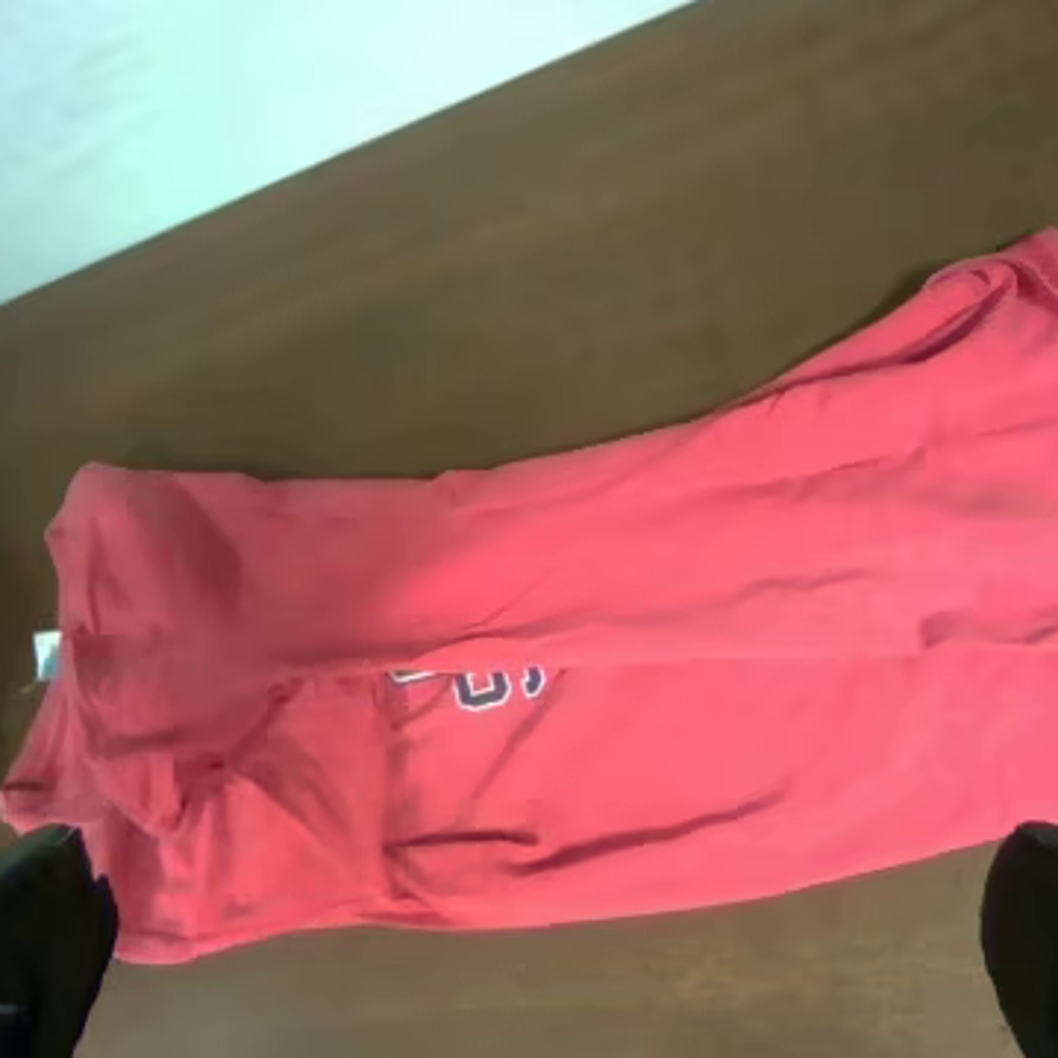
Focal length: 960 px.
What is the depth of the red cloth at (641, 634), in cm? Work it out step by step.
Actual span ≈ 23.9 cm
Opposite edges: (596, 449), (707, 903)
Apparent span = √((707 − 596)² + (903 − 449)²) = 467 px
Depth = focal length × actual span ÷ apparent span = 960 × 23.9 ÷ 467 = 49.1 cm
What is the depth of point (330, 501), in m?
0.59
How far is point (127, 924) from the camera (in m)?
0.54
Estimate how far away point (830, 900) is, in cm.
42.1
